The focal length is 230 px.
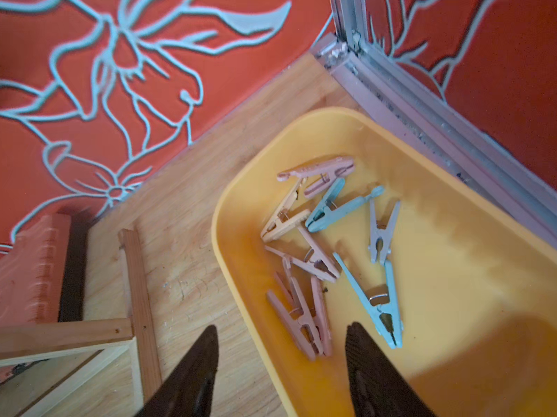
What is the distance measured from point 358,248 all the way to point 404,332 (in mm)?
68

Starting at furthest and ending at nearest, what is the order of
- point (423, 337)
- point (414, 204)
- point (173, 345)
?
point (173, 345)
point (414, 204)
point (423, 337)

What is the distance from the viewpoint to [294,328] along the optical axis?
184 millimetres

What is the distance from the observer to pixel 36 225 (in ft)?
1.24

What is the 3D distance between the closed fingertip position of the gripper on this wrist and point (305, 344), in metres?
0.10

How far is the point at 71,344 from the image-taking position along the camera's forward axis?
21.6 centimetres

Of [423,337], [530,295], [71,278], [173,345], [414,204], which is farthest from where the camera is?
[71,278]

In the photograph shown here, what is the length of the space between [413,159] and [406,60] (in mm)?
208

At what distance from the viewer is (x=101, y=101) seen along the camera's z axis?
0.32 metres

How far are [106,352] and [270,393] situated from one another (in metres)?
0.22

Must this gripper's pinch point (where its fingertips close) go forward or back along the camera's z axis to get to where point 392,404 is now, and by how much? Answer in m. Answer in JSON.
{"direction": "back", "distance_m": 0.033}

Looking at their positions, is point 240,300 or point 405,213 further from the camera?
point 405,213

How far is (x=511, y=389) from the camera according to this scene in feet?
0.47

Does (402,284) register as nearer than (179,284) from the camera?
Yes

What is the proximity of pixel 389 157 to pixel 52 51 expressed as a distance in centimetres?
37.0

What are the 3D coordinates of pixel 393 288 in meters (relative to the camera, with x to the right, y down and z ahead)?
(0.089, 0.058, 0.180)

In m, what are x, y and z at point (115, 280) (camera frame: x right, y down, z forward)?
(-0.233, 0.096, 0.345)

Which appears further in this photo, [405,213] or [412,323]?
[405,213]

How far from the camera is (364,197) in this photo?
217 millimetres

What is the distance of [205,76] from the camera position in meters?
0.34

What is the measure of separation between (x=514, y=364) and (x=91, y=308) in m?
0.46

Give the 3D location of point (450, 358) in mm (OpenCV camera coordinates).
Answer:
(121, 98, 163)

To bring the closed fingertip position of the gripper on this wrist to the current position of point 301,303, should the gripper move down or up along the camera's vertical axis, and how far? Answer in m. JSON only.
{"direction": "down", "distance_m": 0.025}

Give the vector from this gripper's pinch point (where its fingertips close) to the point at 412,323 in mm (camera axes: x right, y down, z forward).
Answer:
(100, 33, 82)

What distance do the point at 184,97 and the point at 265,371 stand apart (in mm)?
345

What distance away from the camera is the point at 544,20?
0.489 ft

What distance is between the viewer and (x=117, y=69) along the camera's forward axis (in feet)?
0.97
